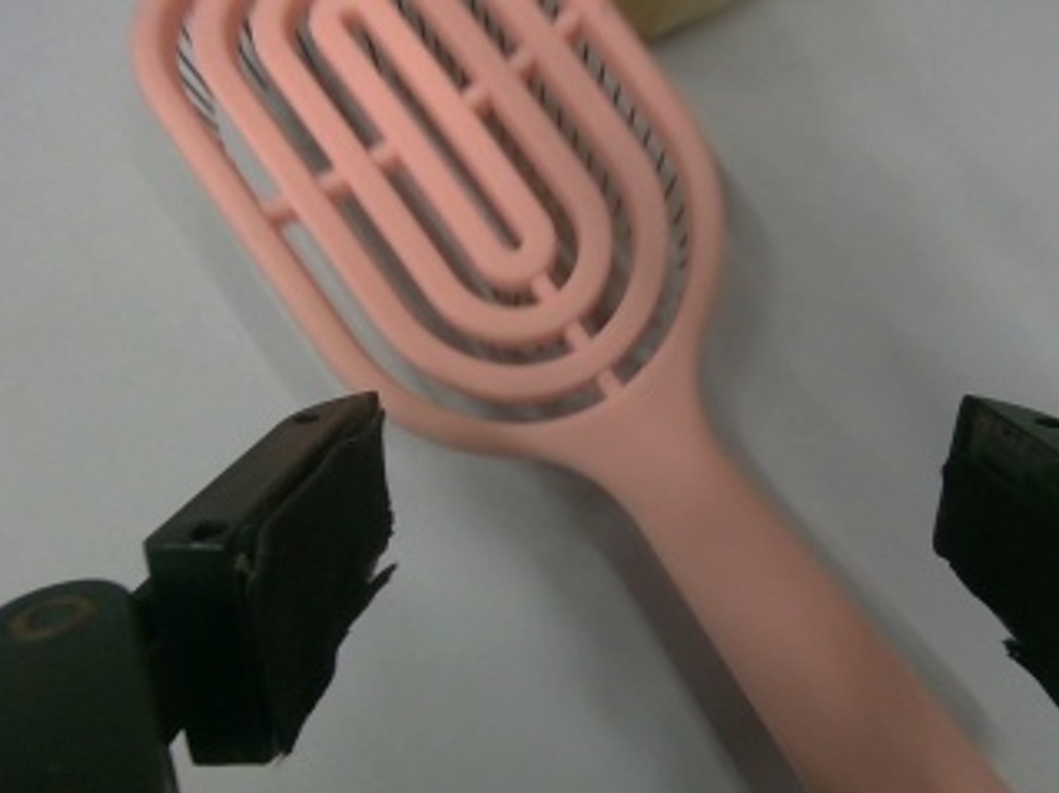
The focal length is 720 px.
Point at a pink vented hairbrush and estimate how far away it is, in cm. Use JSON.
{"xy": [446, 154], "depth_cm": 12.9}
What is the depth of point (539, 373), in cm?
12.2
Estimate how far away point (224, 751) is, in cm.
6.7
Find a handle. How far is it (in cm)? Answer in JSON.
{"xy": [861, 728], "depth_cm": 11.8}
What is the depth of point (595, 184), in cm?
12.2
